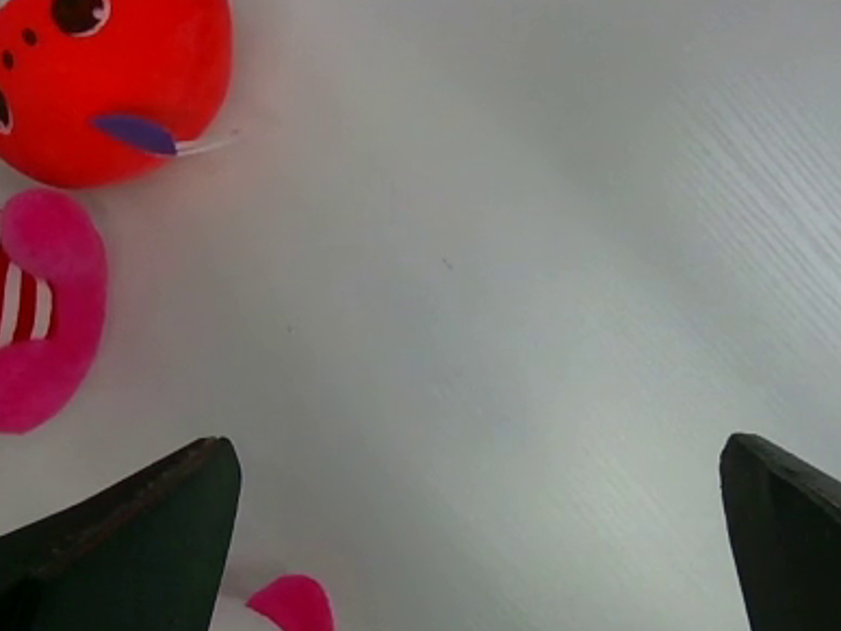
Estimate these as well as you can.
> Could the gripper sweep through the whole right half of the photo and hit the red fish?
no
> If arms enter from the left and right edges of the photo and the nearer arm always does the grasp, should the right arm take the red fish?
no
